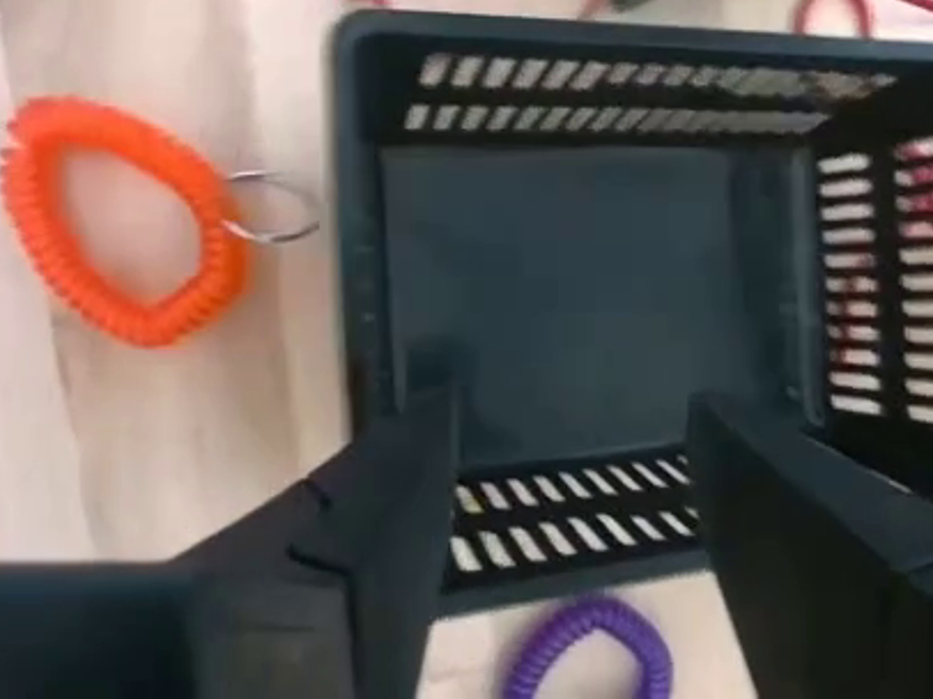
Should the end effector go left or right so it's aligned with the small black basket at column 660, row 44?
The small black basket at column 660, row 44? right.
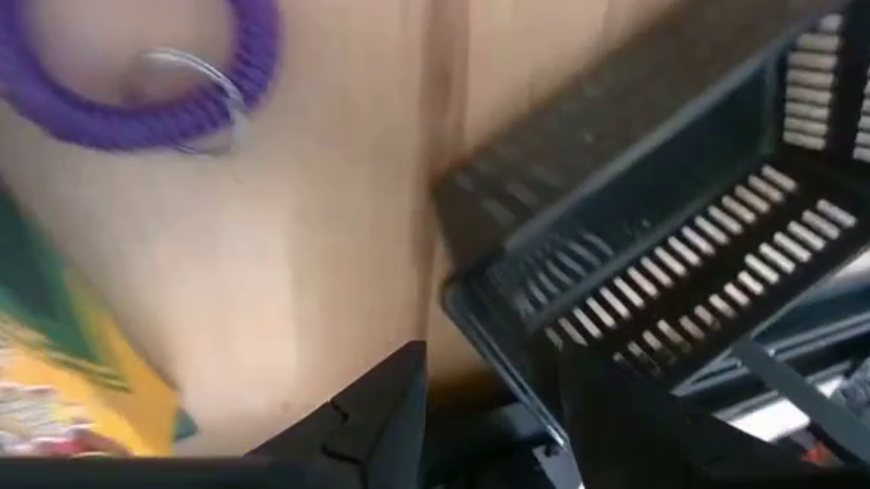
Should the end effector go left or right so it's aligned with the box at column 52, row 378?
The box at column 52, row 378? left.
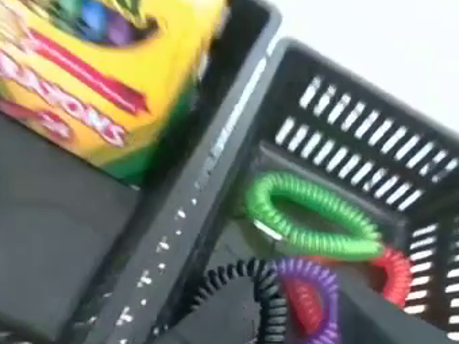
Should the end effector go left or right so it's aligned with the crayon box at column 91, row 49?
The crayon box at column 91, row 49? left.
